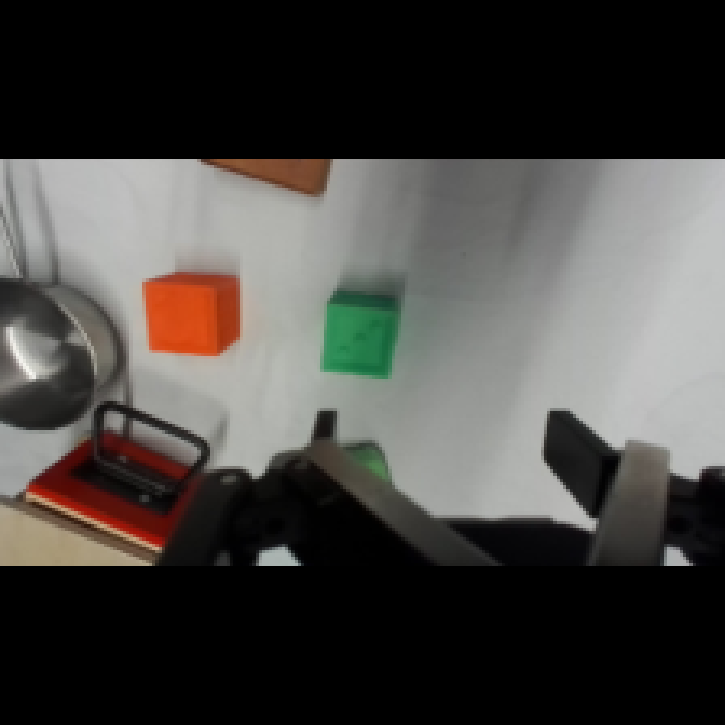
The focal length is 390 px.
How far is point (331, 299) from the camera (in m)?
0.302
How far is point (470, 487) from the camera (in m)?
0.394
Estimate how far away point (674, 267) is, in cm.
32.0
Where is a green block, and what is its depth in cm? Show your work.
Position in the image: (360, 334)
Edge pixels: (328, 330), (396, 339)
Span in pixels = sqrt((396 - 328)**2 + (339 - 330)**2) = 69 px
Physical span ~ 5.1 cm
Depth = focal length * physical span / span in pixels = 390 * 5.1 / 69 = 28.8 cm
